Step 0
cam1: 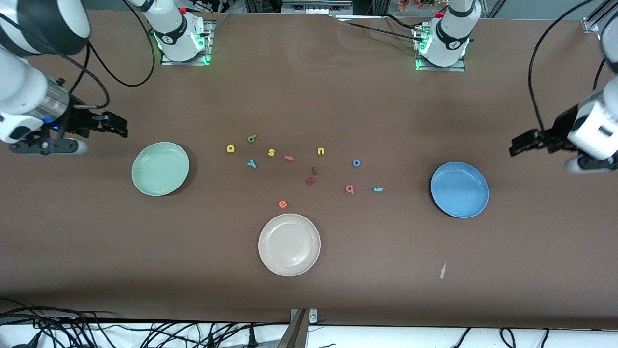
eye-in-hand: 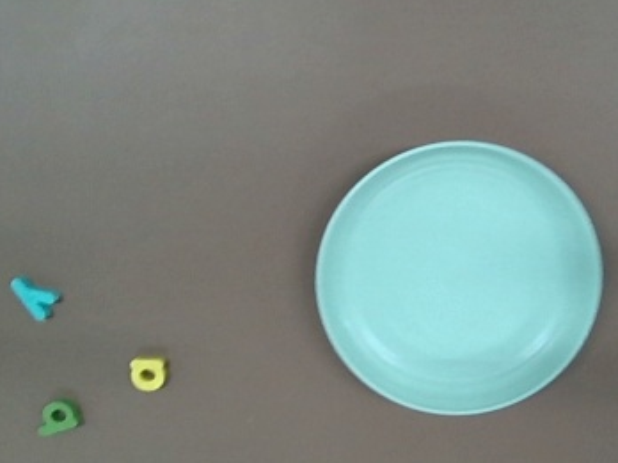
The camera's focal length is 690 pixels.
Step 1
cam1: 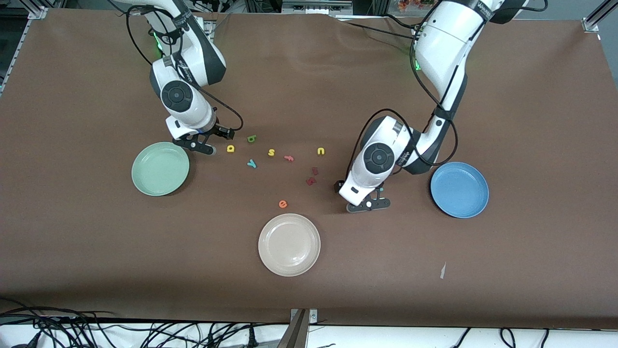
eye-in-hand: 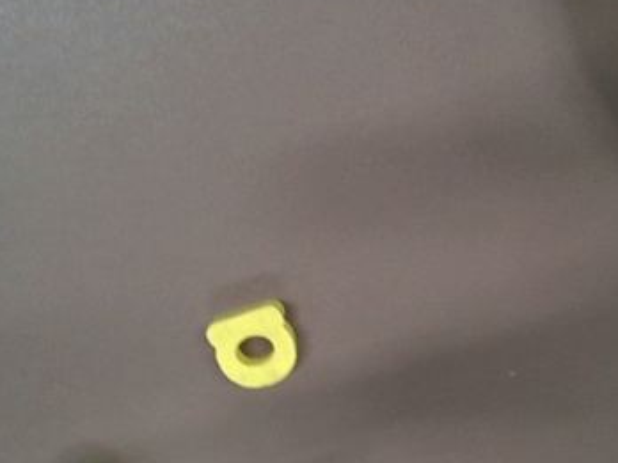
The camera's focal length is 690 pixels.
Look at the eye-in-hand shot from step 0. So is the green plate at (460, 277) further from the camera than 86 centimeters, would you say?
no
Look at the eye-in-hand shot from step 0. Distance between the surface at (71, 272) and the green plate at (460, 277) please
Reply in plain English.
About 29 centimeters.
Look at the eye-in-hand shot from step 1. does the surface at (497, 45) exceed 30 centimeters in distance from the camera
no
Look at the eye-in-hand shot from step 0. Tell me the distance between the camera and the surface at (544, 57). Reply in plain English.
The depth is 46 centimeters.
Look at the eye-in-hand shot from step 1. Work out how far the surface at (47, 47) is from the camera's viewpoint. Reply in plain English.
It's 20 centimeters away.
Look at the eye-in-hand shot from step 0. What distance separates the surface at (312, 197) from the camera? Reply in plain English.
Roughly 50 centimeters.
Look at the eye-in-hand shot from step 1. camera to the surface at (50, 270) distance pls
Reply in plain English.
About 22 centimeters.
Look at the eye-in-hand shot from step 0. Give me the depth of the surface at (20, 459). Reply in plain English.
Approximately 58 centimeters.
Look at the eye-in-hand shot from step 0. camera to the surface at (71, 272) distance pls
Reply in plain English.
It's roughly 54 centimeters from the lens.
